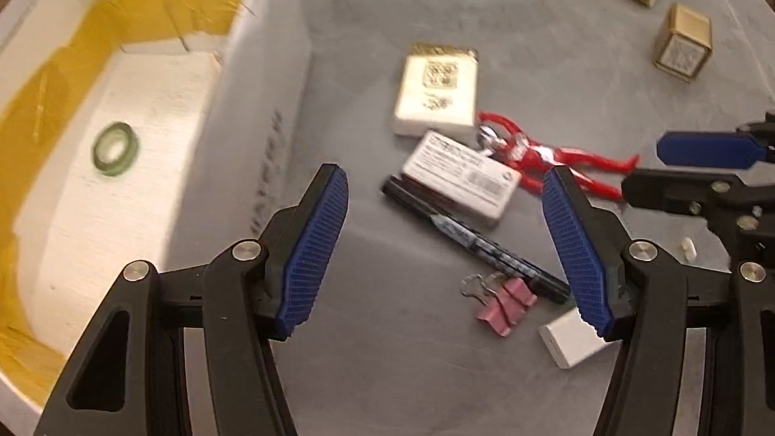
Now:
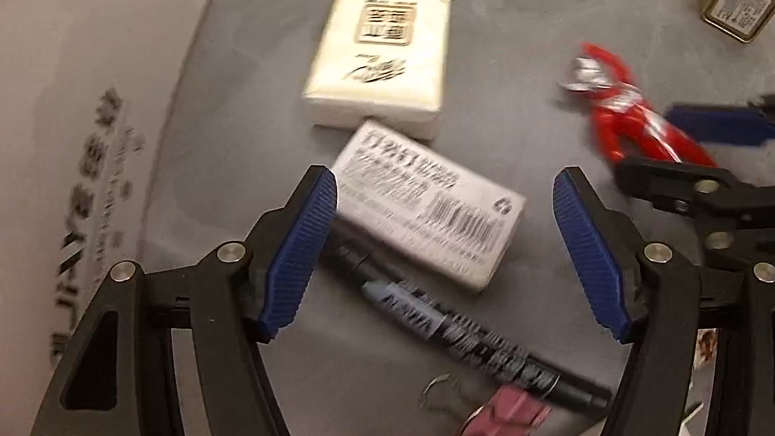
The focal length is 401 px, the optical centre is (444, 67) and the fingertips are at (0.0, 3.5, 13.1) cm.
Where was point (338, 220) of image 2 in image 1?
[415, 184]
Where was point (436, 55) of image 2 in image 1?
[470, 95]
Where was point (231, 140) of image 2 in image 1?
[343, 144]
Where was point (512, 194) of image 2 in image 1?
[512, 170]
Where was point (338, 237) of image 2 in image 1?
[416, 192]
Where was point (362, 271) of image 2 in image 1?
[429, 209]
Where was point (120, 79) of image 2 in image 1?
[280, 104]
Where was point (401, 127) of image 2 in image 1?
[449, 135]
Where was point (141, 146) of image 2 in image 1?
[286, 146]
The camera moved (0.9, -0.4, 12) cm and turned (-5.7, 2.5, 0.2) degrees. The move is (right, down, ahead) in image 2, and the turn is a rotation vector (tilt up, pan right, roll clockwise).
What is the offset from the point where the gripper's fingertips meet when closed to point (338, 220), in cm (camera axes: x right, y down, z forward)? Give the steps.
In image 1: (415, 184)
Lens distortion: small
Corrected for the turn = (415, 184) rotated by (5.7, -2.5, -0.2) degrees = (399, 142)
Disparity in y = 142 − 220 = -78 px
Pixels from centre = 142 − 67 = 75 px
Depth = (focal length × move down − pixels from centre × move ahead) ÷ disparity = (401 × (-0.4) − 75 × 12) ÷ (-78) = (-160.4 − 900) ÷ (-78) = -1060.4 ÷ (-78) = 13.6 cm
Right of the camera ≈ -3.9 cm
Down from the camera ≈ 5.6 cm
Offset = (right, down, depth) − fingertips = (-3.9, 5.6, 13.6) − (0.0, 3.5, 13.1) = (-3.9, 2.1, 0.5) cm
Between the fingers? no
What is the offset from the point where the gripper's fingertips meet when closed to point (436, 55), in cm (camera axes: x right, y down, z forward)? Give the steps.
In image 1: (470, 95)
Lens distortion: small
Corrected for the turn = (470, 95) rotated by (5.7, -2.5, -0.2) degrees = (452, 55)
Disparity in x = 452 − 436 = 16 px
Pixels from centre = 452 − 444 = 8 px
Depth = (focal length × move right − pixels from centre × move ahead) ÷ disparity = (401 × 0.9 − 8 × 12) ÷ 16 = (360.9 − 96) ÷ 16 = 264.9 ÷ 16 = 16.6 cm
Right of the camera = (x − centre x) × depth ÷ focal length = (436 − 444) × 16.6 ÷ 401 = -0.3 cm
Down from the camera = (y − centre y) × depth ÷ focal length = (55 − 67) × 16.6 ÷ 401 = -0.5 cm
Offset = (right, down, depth) − fingertips = (-0.3, -0.5, 16.6) − (0.0, 3.5, 13.1) = (-0.3, -4.0, 3.5) cm
Between the fingers? no
